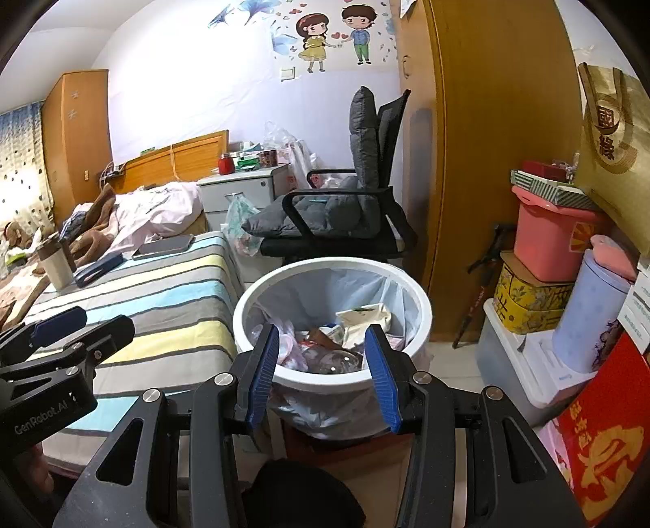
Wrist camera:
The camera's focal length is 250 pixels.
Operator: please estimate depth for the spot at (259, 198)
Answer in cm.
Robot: 104.7 cm.
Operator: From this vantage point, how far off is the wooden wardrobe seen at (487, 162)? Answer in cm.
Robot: 51.1 cm.
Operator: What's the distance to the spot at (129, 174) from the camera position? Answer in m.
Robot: 1.532 m.
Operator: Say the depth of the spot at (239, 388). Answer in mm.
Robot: 73 mm.
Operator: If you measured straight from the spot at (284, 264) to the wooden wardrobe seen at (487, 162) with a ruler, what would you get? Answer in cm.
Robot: 70.3 cm.
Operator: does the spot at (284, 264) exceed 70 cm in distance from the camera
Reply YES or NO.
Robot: YES.
